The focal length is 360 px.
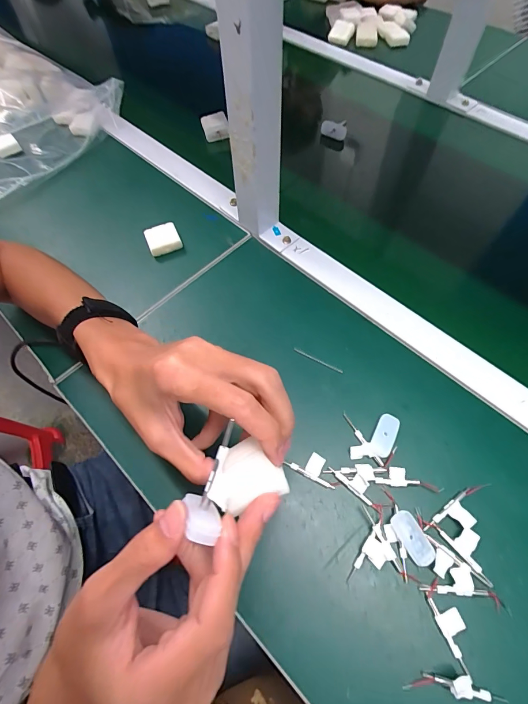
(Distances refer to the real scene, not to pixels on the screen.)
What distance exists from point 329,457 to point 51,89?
77.4 cm

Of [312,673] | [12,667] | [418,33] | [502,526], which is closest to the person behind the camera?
[312,673]

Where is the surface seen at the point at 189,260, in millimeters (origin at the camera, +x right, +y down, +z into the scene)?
(-100, -122, 476)

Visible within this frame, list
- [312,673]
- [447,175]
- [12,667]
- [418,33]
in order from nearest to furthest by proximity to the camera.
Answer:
[312,673] < [12,667] < [447,175] < [418,33]

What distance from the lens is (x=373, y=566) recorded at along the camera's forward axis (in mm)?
299

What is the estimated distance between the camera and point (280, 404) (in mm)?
213

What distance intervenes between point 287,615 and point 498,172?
31.77 inches

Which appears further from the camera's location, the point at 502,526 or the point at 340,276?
the point at 340,276

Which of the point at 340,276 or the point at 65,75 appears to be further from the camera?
the point at 65,75

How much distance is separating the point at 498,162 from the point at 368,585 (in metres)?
0.753

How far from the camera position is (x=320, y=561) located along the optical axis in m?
0.304

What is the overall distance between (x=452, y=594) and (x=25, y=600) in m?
0.414

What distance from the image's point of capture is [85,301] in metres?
0.307

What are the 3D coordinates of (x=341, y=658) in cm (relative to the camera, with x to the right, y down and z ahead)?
(6.1, 24.1, 27.9)

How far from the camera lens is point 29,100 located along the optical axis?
64.3 centimetres

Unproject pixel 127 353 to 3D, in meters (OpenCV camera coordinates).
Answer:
(-0.104, 0.001, 0.271)

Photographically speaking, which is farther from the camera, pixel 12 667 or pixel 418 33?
pixel 418 33

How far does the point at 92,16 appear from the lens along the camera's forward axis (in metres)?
1.730

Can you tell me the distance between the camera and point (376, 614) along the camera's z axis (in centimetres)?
28.9

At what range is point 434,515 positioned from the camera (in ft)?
1.027

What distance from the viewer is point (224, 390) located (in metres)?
0.201

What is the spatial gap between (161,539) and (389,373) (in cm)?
28.2

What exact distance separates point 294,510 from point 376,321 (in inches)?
8.89
